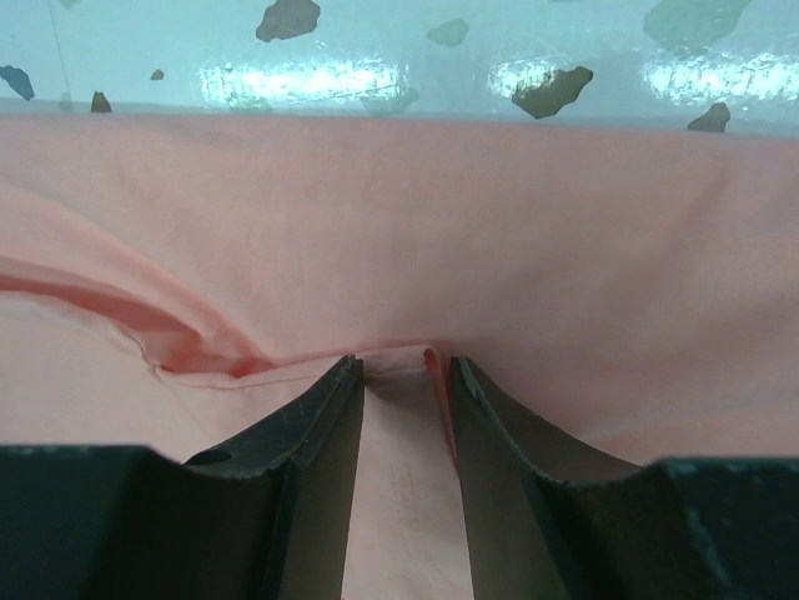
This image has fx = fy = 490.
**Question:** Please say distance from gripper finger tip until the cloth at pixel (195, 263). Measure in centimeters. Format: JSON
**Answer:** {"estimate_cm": 7.9}

